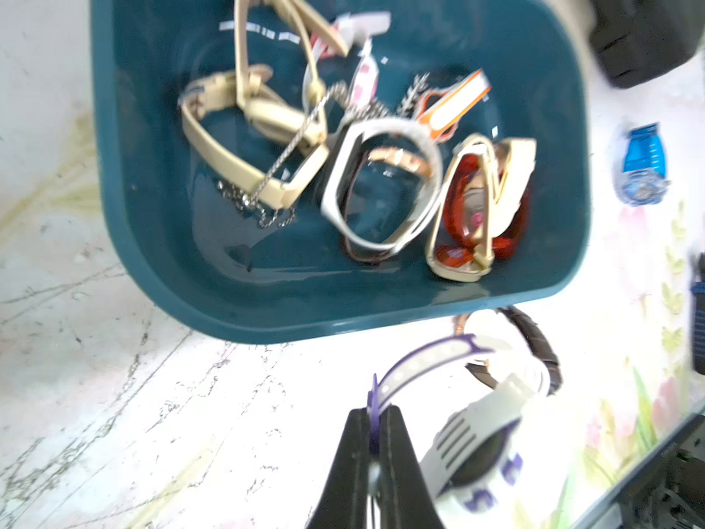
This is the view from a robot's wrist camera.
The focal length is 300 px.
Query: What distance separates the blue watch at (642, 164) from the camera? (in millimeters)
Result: It's roughly 273 millimeters from the lens.
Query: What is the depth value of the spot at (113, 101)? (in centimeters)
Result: Around 9.1 centimeters.
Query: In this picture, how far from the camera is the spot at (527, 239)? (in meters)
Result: Around 0.210 meters.
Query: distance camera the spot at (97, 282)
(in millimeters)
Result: Approximately 146 millimeters.
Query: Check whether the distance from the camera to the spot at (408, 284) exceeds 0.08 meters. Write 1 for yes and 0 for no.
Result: 1
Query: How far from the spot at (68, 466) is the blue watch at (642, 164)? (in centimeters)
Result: Around 46.8 centimeters.
